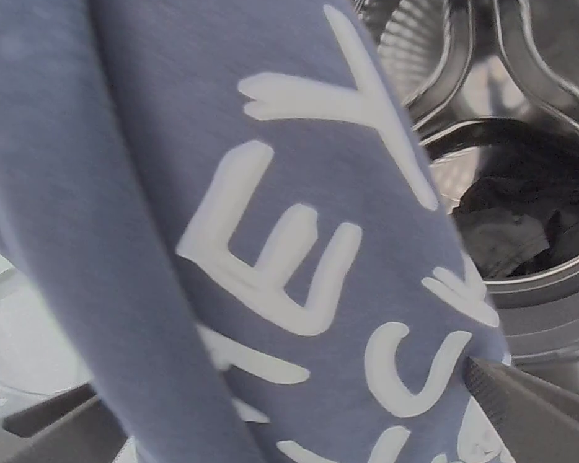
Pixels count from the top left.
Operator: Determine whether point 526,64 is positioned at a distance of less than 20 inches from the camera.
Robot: yes
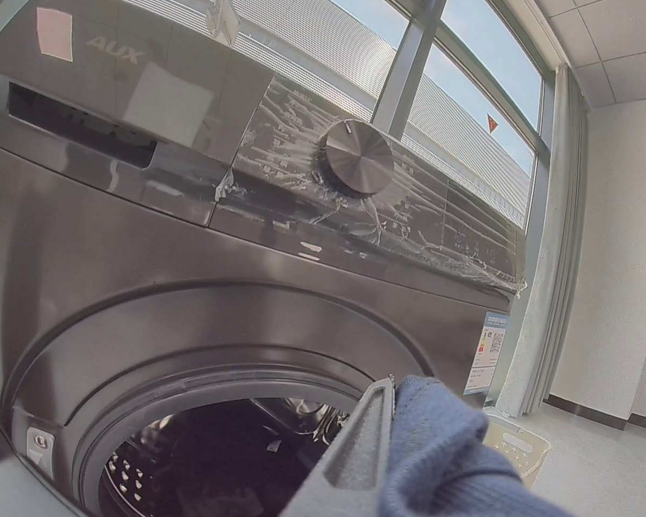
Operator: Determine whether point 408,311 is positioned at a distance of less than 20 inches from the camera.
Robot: yes
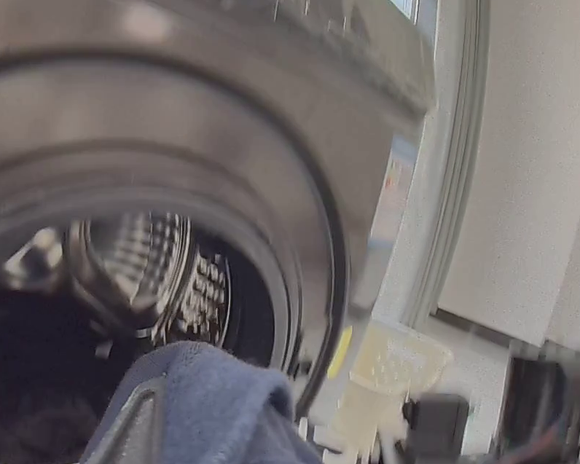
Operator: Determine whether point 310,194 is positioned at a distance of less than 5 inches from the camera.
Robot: no
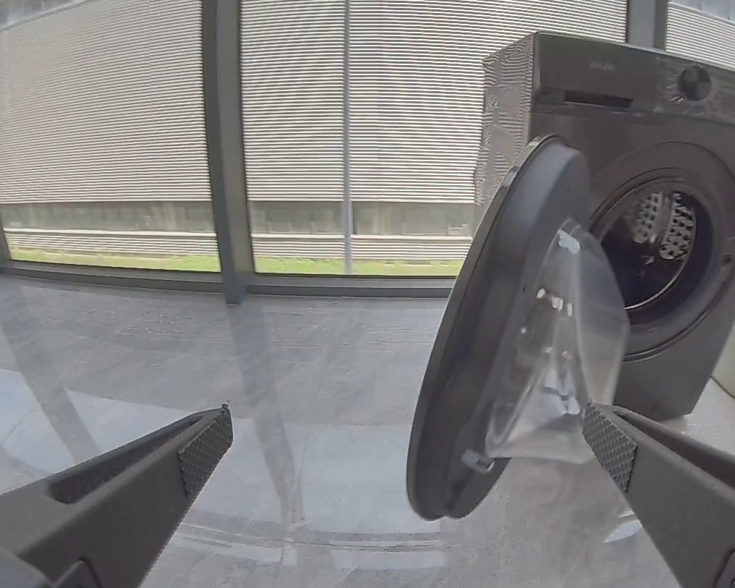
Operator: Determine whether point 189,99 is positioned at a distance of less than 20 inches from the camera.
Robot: no
